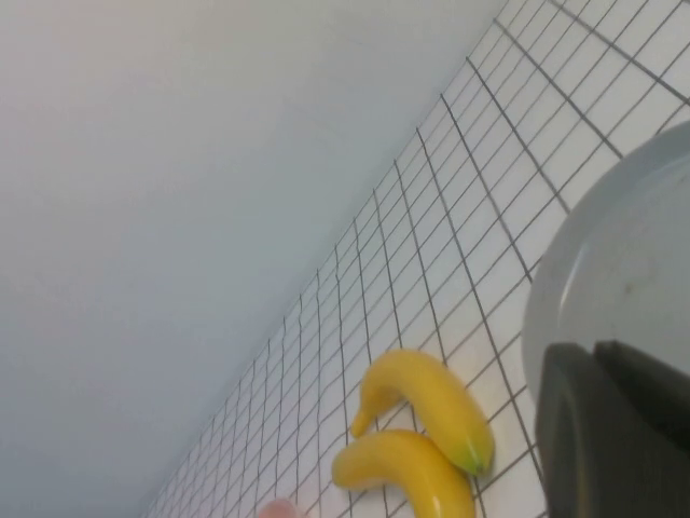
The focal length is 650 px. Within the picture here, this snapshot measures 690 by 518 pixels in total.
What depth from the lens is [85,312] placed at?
2.870ft

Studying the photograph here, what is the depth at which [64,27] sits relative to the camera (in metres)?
0.680

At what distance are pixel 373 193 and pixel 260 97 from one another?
0.181 m

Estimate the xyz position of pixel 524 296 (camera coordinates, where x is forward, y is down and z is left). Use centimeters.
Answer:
(44.5, 1.6, -12.3)

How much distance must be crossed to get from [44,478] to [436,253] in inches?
31.68

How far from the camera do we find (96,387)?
951 mm

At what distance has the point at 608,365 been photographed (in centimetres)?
10.2

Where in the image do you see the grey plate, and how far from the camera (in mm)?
(615,270), 375 mm

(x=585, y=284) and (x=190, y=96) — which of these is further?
(x=190, y=96)

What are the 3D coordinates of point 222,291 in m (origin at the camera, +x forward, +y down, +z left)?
(0.871, 0.025, 0.160)

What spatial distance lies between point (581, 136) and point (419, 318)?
7.68 inches

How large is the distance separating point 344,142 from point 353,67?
0.088m

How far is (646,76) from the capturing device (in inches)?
17.04

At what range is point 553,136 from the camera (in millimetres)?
502

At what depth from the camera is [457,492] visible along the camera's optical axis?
390 mm

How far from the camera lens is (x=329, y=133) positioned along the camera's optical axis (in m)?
0.761

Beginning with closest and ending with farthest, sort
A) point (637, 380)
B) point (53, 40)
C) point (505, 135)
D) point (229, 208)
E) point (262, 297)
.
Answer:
point (637, 380) < point (505, 135) < point (53, 40) < point (229, 208) < point (262, 297)
